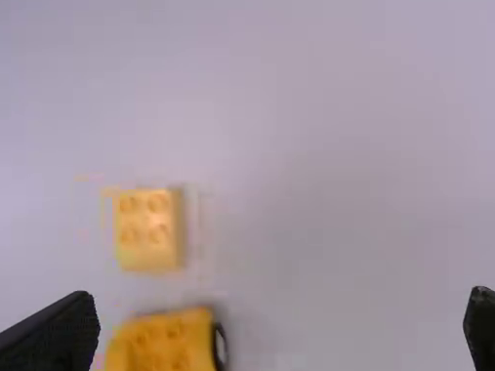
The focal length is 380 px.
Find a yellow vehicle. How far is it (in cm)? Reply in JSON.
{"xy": [167, 359], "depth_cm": 18.0}
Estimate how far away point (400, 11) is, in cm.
19.8
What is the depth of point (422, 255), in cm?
19.9
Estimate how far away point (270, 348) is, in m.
0.20
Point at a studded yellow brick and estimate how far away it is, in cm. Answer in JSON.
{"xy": [150, 229], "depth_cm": 18.3}
